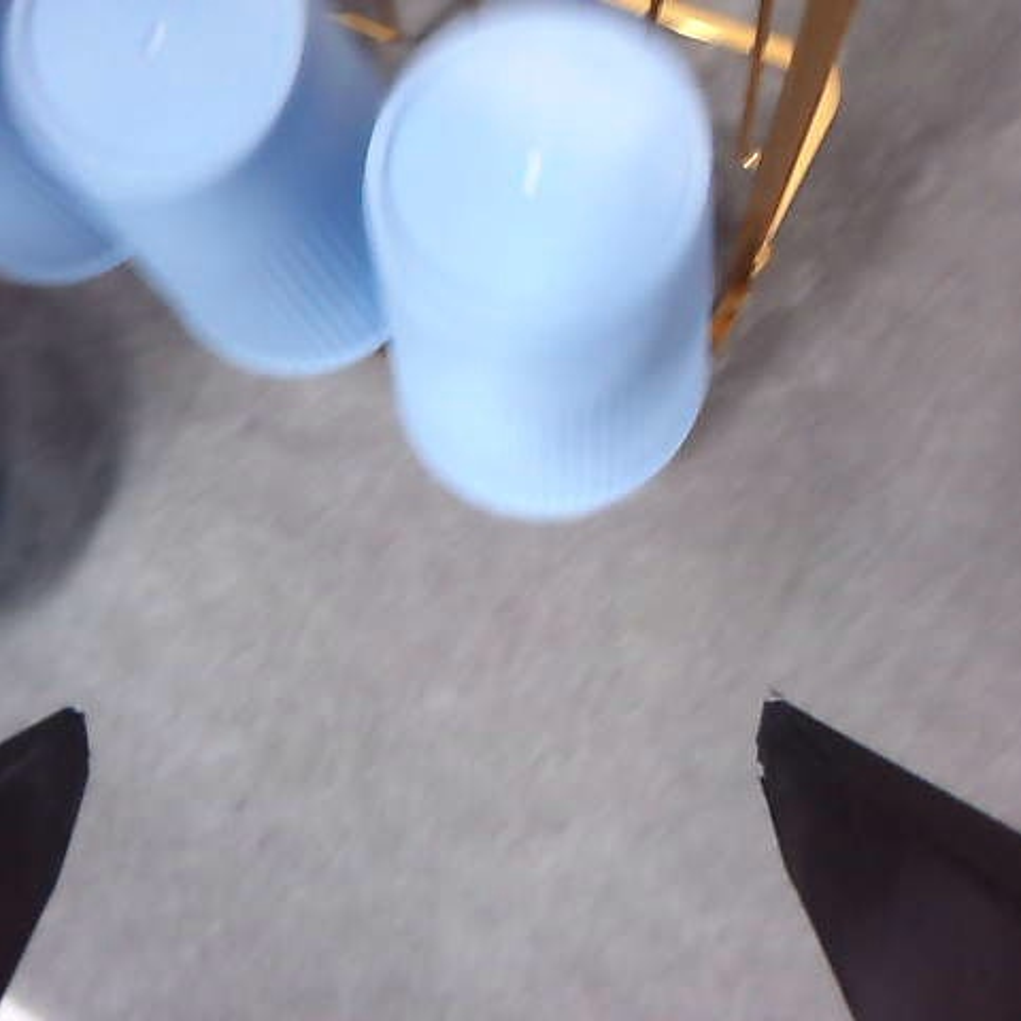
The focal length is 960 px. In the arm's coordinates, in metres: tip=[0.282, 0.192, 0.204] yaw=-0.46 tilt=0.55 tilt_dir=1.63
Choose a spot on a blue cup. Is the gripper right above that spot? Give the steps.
Blue cup: at (209, 122)
Going straight down, the gripper lands at: (589, 661)
Offset right in the picture ≈ -0.047 m
Offset up in the picture ≈ 0.100 m
Picture right, in the arm's axes = (cos(yaw), sin(yaw)) = (cos(-0.46), sin(-0.46)) = (0.896, -0.444)
Picture up, in the arm's axes = (-sin(yaw), cos(yaw)) = (0.444, 0.896)
Move = offset right · picture right + offset up · picture up = -0.047 · (0.896, -0.444) + 0.100 · (0.444, 0.896) = (0.002, 0.110) m
Target = tip + move = (0.282, 0.192) + (0.002, 0.110) = (0.284, 0.302) m
Length of the move = √(0.002² + 0.110²) = 0.110 m
Lined up (within 0.02 m)? 0.110 ≥ 0.02, so no
